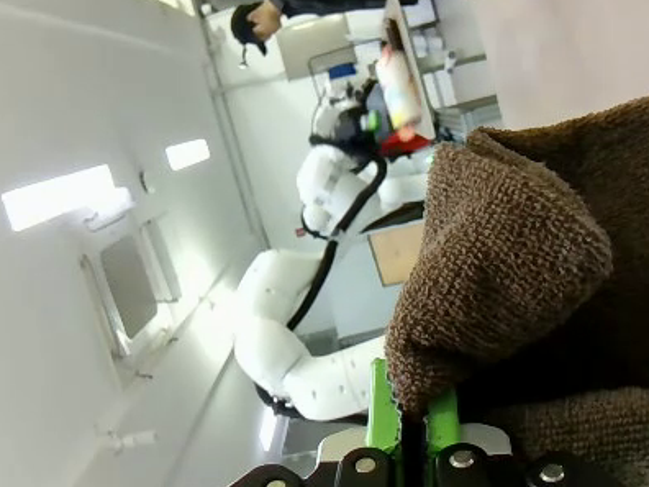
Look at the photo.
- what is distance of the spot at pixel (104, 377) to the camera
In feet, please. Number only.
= 9.0
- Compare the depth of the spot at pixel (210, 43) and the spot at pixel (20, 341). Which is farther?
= spot at pixel (210, 43)
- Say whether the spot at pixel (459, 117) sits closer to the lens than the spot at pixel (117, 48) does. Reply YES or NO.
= YES.
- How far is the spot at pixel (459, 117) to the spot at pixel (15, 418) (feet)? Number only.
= 7.0
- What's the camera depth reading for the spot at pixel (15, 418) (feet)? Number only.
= 6.6
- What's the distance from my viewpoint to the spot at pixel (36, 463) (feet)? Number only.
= 6.7
